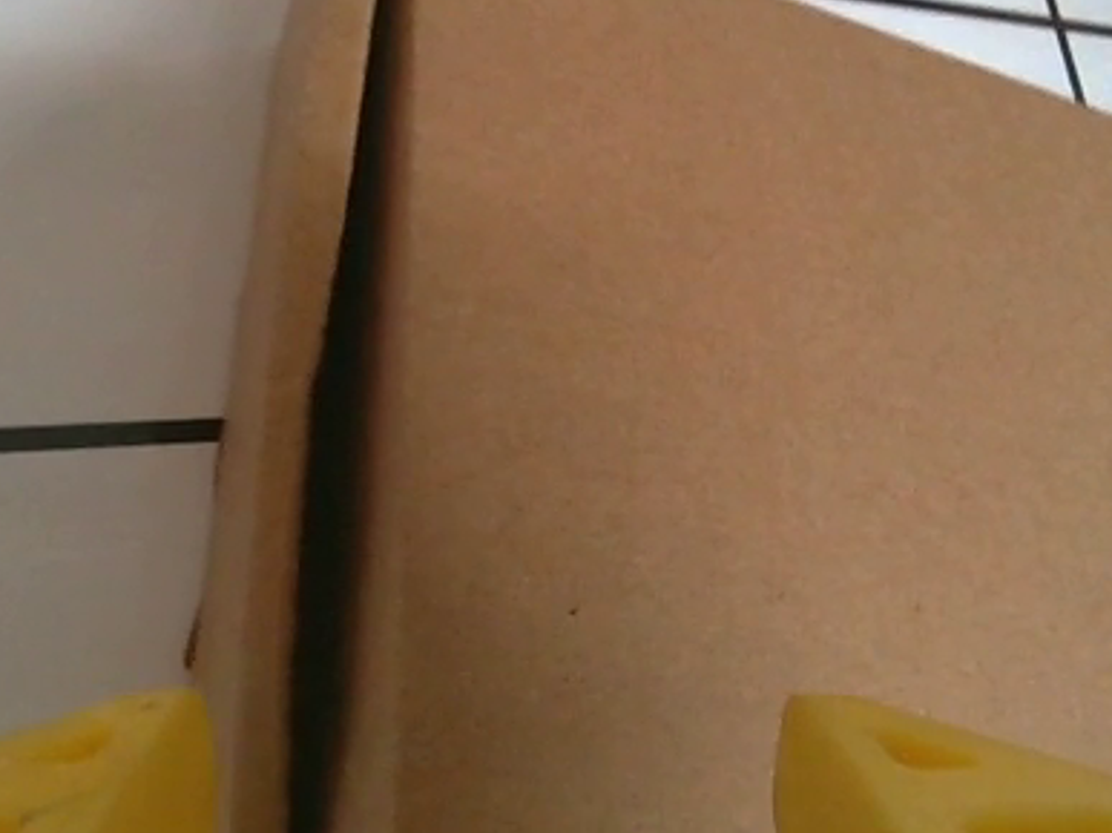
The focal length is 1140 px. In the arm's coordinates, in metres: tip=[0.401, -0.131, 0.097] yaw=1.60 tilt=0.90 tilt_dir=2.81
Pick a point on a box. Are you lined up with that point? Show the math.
Box: pixel (722, 354)
Going straight down, the gripper lands at: (352, 751)
Offset right in the picture ≈ 0.052 m
Offset up in the picture ≈ 0.054 m
Picture right, in the arm's axes = (cos(yaw), sin(yaw)) = (cos(1.60), sin(1.60)) = (-0.029, 1.000)
Picture up, in the arm's axes = (-sin(yaw), cos(yaw)) = (-1.000, -0.029)
Move = offset right × picture right + offset up × picture up = 0.052 × (-0.029, 1.000) + 0.054 × (-1.000, -0.029) = (-0.056, 0.050) m
New position = tip + move = (0.401, -0.131) + (-0.056, 0.050) = (0.345, -0.081) m
Distance to move = √((-0.056)² + 0.050²) = 0.075 m
Lined up (within 0.02 m)? 0.075 ≥ 0.02, so no
